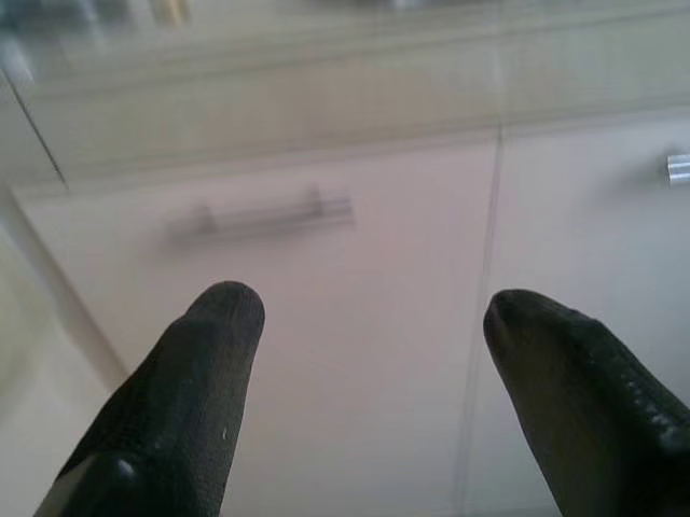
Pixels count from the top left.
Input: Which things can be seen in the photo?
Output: Two gripper fingers, pale cabinet fronts, metal handles
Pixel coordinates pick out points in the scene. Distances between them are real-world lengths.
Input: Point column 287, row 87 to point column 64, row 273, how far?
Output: I get 27.7 centimeters.
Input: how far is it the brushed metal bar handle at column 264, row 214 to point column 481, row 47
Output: approx 20.7 centimeters
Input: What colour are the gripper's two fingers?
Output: Black
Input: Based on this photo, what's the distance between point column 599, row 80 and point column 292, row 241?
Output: It's about 26.9 centimeters.
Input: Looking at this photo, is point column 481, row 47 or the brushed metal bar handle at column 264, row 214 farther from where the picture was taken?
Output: The brushed metal bar handle at column 264, row 214.
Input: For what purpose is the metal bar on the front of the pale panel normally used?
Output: Pulling the panel open
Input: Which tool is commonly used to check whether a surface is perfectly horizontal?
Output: A spirit level
